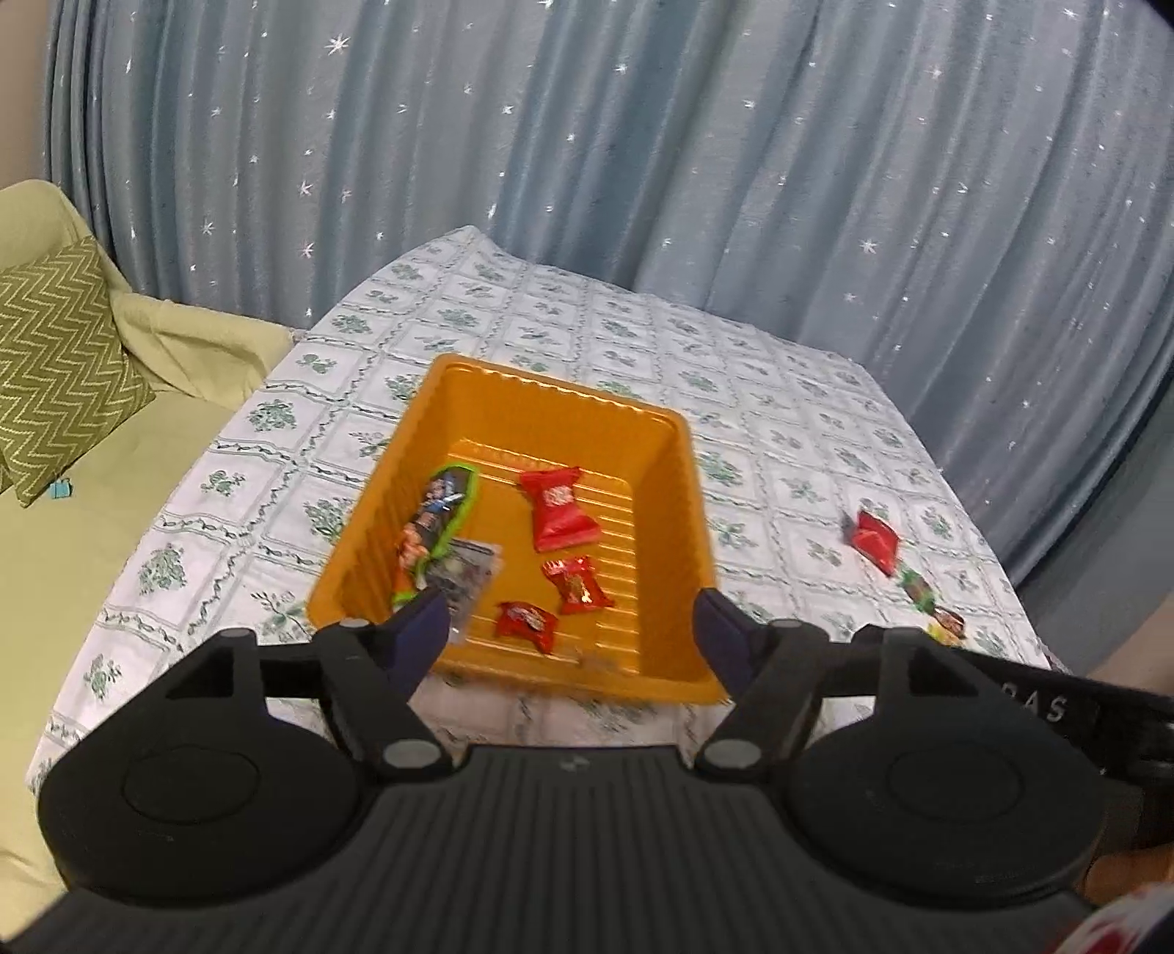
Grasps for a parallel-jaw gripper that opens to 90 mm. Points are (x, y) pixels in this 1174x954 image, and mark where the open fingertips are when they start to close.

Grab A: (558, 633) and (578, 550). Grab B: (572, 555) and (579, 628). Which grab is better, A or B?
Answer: B

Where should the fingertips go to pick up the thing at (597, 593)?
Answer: [[542, 594], [605, 581]]

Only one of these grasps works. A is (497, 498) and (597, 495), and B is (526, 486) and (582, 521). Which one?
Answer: A

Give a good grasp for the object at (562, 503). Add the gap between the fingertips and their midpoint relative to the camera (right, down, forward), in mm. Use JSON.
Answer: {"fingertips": [[522, 506], [584, 500]], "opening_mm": 52, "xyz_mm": [-14, 30, 419]}

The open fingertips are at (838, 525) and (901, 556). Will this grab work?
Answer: Yes

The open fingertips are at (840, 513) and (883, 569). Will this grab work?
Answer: No

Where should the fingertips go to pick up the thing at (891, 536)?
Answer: [[838, 534], [902, 558]]

